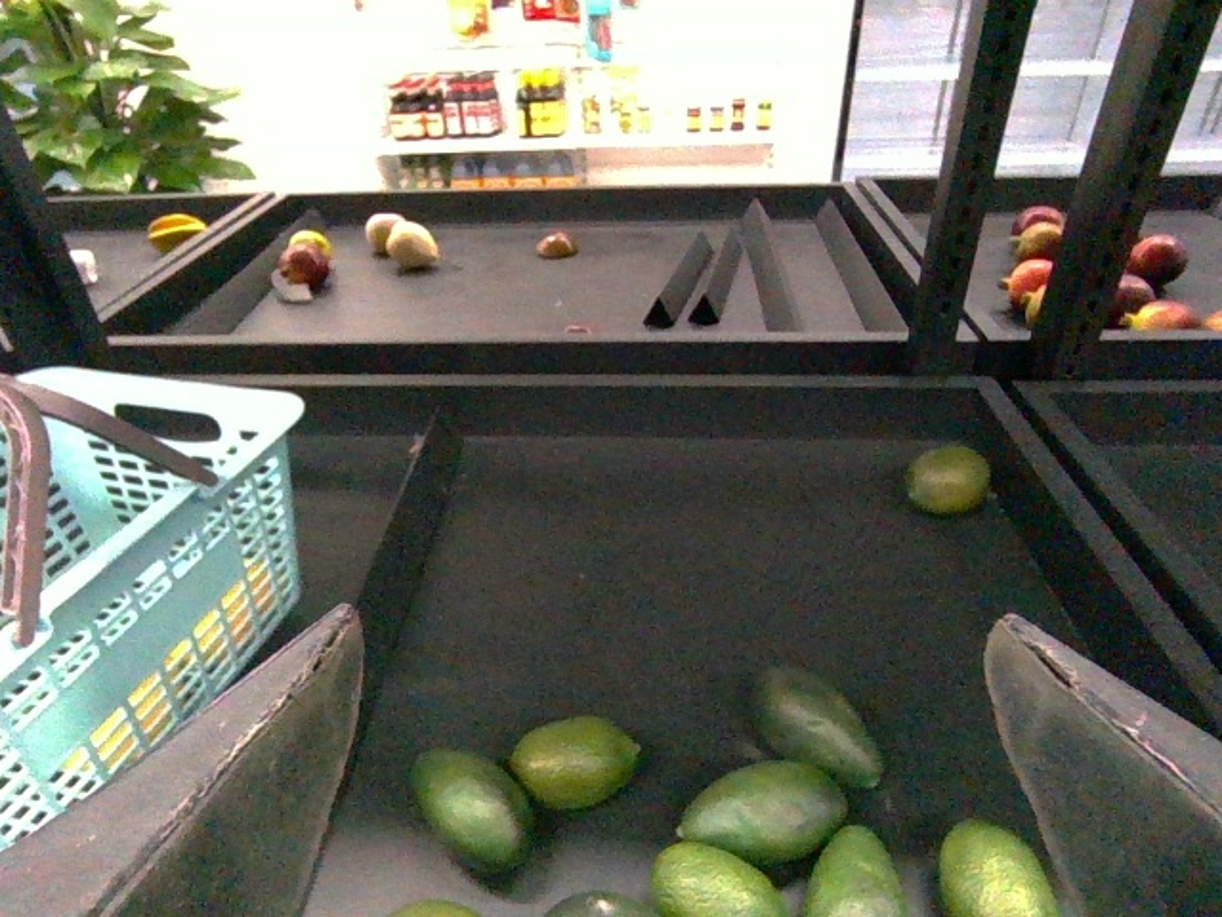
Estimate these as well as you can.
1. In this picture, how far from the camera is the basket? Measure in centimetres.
approx. 47.9 cm
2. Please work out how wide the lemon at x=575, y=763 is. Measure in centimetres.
approx. 6.9 cm
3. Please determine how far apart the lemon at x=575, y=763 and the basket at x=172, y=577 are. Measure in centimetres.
approx. 28.3 cm
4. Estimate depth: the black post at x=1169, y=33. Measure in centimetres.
approx. 64.3 cm
